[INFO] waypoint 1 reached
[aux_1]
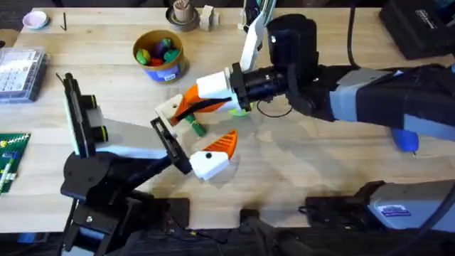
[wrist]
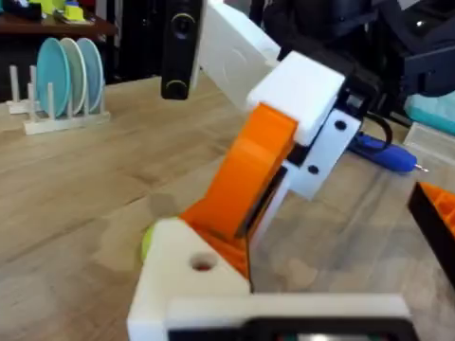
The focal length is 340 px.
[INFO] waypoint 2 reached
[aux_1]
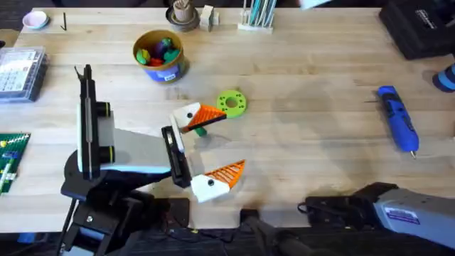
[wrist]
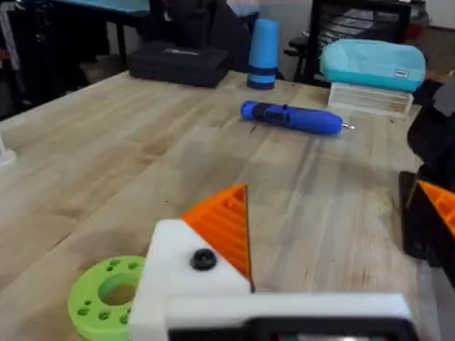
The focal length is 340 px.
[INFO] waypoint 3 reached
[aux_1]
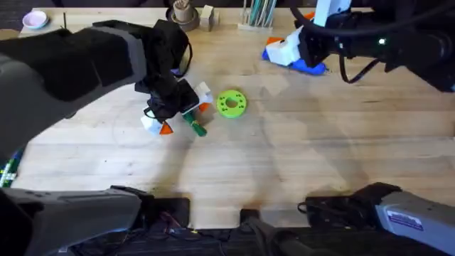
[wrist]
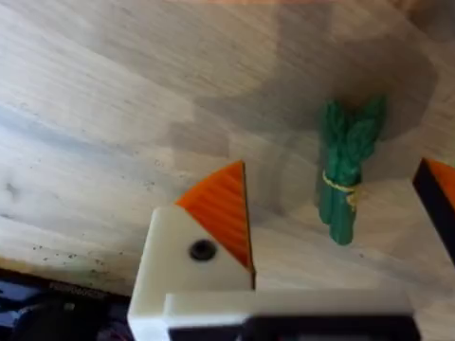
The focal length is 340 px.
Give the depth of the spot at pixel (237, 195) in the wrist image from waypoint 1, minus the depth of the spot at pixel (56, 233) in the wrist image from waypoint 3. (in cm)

-11

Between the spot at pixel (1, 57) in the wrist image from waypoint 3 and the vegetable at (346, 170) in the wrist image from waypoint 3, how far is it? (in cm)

19

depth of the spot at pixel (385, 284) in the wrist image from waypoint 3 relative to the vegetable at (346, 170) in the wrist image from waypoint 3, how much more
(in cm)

9

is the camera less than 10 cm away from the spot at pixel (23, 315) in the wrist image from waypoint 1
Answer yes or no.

no

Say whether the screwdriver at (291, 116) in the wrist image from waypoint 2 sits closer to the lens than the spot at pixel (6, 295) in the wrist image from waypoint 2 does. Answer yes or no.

no

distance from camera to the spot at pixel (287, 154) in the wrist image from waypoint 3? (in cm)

21

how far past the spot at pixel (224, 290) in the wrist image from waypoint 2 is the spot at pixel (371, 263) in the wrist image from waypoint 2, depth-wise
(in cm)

28

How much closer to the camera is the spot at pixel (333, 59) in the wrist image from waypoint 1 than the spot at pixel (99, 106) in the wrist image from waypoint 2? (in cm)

55

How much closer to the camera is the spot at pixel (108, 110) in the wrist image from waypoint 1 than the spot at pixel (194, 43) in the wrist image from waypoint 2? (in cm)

108

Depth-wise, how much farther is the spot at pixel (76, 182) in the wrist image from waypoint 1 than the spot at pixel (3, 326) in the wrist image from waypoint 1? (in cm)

17

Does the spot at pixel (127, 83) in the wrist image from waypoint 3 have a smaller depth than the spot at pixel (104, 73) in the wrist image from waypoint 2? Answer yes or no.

yes

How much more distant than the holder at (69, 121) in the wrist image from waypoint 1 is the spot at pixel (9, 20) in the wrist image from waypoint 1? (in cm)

76

